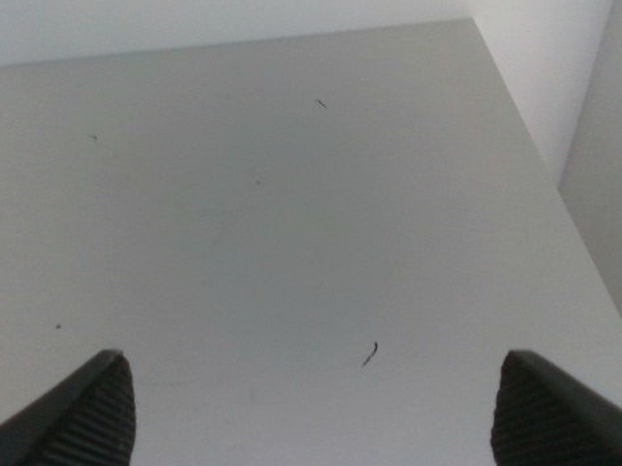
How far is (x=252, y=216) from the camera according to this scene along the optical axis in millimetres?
454

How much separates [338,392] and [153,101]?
35.0 cm

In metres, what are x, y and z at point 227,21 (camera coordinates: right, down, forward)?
(-0.085, -0.213, 0.604)

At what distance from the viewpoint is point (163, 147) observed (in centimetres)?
51.9

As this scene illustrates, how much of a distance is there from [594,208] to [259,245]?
1.447 ft

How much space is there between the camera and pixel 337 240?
431 millimetres

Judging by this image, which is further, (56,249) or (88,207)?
(88,207)

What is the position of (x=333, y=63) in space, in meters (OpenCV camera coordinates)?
(0.022, -0.166, 0.590)

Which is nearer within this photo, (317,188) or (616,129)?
(317,188)

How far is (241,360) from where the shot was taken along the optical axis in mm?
367

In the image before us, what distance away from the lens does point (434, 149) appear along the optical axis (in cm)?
49.2

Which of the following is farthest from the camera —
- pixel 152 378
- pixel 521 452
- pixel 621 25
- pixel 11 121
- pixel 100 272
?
pixel 621 25

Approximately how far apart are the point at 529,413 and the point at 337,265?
12.22 inches

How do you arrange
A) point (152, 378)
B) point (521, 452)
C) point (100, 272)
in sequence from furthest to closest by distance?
point (100, 272) → point (152, 378) → point (521, 452)

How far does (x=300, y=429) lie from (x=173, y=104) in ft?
1.140

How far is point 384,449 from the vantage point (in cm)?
32.4

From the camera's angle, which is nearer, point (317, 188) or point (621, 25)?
point (317, 188)

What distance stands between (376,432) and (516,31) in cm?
47.2

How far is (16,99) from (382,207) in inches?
15.35

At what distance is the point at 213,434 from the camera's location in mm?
335

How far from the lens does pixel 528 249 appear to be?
414 mm

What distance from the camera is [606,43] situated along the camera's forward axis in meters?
0.631

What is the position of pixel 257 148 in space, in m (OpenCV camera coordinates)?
(-0.045, -0.072, 0.509)
